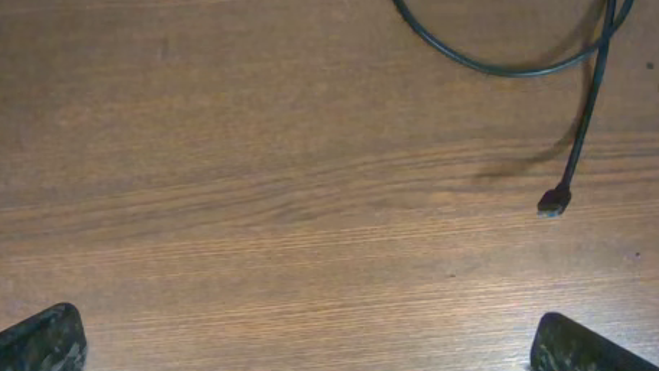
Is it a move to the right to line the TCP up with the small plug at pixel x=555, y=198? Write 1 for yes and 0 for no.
1

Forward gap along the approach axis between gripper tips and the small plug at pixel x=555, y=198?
0.220 m.

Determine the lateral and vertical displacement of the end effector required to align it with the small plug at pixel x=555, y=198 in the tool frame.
0.170 m right; 0.094 m down.

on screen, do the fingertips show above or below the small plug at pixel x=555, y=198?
Below.

